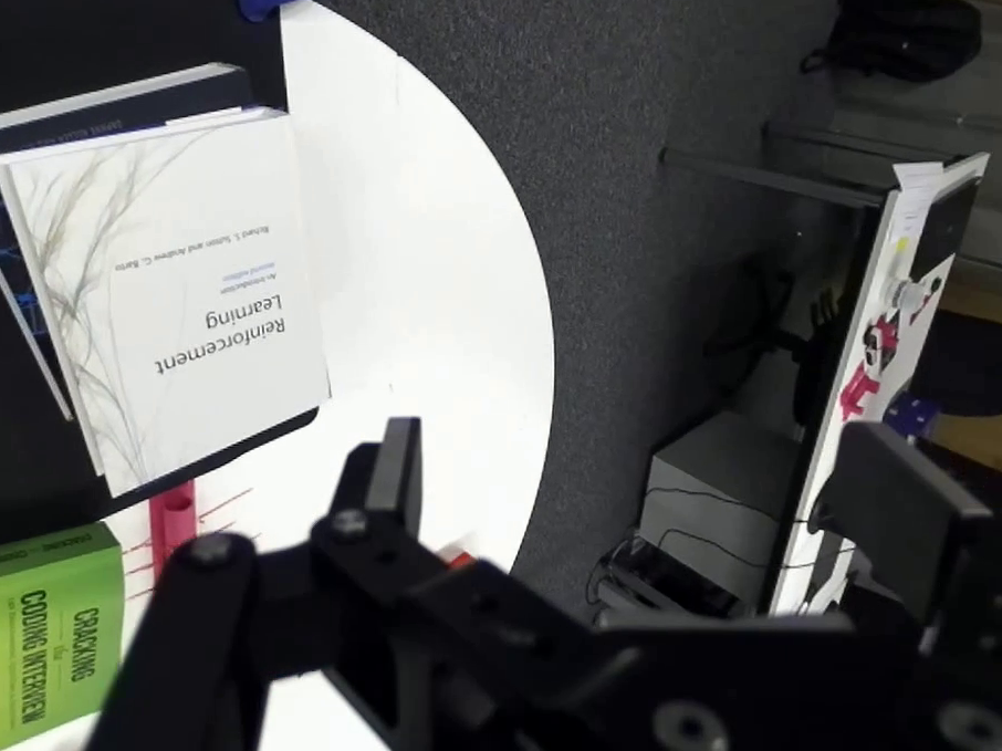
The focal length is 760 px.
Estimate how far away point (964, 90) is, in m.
2.84
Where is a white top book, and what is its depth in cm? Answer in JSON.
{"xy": [157, 210], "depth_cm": 48.3}
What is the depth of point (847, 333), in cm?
208.3
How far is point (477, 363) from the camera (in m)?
0.96
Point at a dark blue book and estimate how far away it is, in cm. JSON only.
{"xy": [206, 89], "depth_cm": 55.6}
